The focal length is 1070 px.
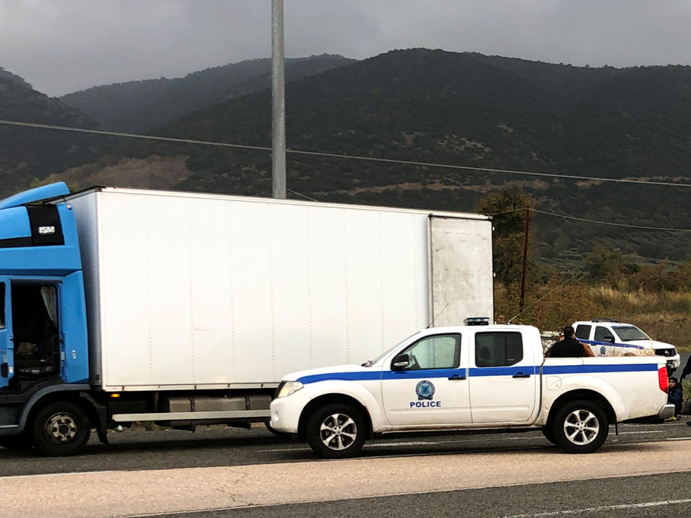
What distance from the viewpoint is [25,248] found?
48.2ft

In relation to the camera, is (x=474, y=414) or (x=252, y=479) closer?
(x=252, y=479)

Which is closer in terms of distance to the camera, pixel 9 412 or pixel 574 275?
pixel 9 412

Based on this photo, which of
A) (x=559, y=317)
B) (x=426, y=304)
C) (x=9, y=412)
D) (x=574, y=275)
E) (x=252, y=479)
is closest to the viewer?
(x=252, y=479)

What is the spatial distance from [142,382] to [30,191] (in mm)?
3449

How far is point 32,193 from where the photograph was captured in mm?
15453

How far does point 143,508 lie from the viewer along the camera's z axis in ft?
32.4

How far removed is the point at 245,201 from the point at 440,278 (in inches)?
146

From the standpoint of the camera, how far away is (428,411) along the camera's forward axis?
46.9 feet

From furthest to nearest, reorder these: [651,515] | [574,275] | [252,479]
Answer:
[574,275], [252,479], [651,515]

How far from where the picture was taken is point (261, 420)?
15.8 m

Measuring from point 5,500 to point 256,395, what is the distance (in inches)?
232

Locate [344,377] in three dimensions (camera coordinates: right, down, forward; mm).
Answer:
(-20, 1566, 14187)

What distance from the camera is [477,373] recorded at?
14.5 m

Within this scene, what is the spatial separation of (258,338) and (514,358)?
3.82 metres

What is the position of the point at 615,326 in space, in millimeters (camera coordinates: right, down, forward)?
(8722, 2194, 34706)

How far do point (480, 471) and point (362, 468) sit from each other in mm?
1397

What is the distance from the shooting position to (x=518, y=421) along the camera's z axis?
14538 millimetres

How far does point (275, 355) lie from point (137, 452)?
8.13 feet

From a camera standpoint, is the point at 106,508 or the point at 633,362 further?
the point at 633,362

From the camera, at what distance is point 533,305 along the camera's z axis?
129 ft

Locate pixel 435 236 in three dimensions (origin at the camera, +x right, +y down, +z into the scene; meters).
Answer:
(1.49, -0.37, 17.76)

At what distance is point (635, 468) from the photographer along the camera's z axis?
41.9ft
